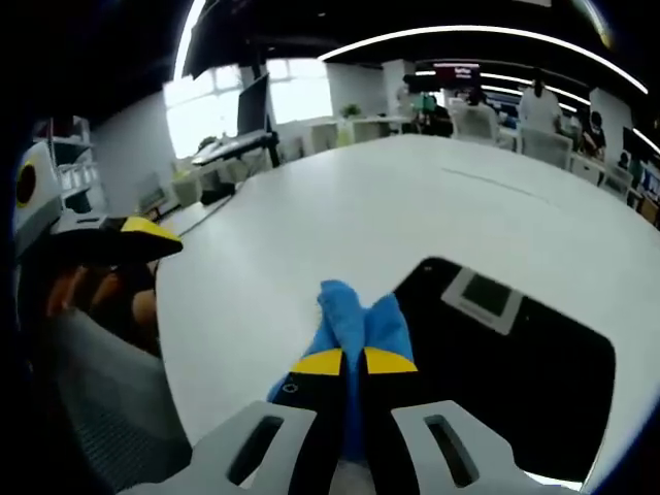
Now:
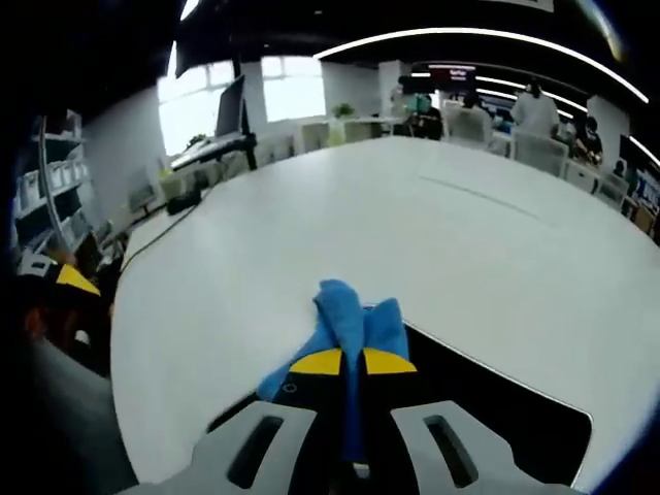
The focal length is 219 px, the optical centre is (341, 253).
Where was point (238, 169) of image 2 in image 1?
[259, 167]
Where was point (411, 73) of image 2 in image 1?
[416, 72]
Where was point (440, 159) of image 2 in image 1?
[456, 154]
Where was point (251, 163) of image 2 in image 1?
[273, 160]
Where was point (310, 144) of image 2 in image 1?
[320, 145]
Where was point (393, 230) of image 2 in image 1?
[432, 208]
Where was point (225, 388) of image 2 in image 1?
hidden
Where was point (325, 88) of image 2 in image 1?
[331, 89]
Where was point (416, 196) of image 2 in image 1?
[442, 183]
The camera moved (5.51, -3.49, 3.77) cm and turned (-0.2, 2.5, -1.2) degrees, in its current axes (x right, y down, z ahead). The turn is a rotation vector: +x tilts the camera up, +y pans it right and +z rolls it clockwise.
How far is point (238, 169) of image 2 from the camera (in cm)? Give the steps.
Match in image 1: (259, 167)
Lens distortion: too large to triangulate
Depth by eye ≈ 113.1 cm
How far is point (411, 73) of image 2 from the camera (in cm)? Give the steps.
Match in image 1: (416, 72)
Lens distortion: too large to triangulate
Depth by eye ≈ 439.9 cm
